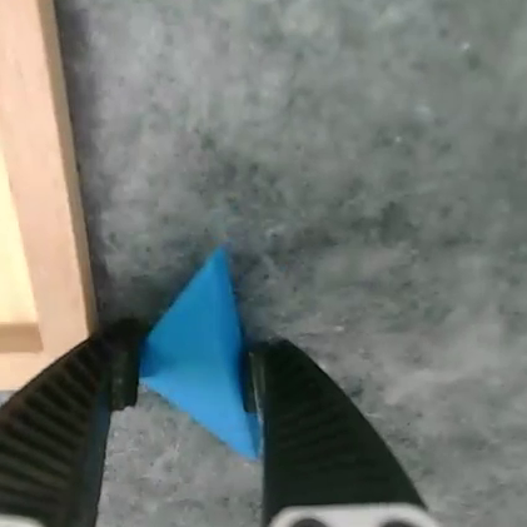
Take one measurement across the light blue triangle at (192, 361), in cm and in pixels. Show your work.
Physical span ~ 2.2 cm
Edges: (139, 372), (244, 351)
Apparent span = sqrt((244 - 139)**2 + (372 - 351)**2) = 107 px
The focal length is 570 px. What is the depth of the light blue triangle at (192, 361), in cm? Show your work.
Depth = focal length * physical span / apparent span = 570 * 2.2 / 107 = 11.7 cm
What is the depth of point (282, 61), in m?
0.098
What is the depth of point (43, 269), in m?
0.113
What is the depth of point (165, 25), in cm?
9.6
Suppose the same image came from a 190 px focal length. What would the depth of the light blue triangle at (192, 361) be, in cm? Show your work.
Depth = focal length * physical span / apparent span = 190 * 2.2 / 107 = 3.9 cm
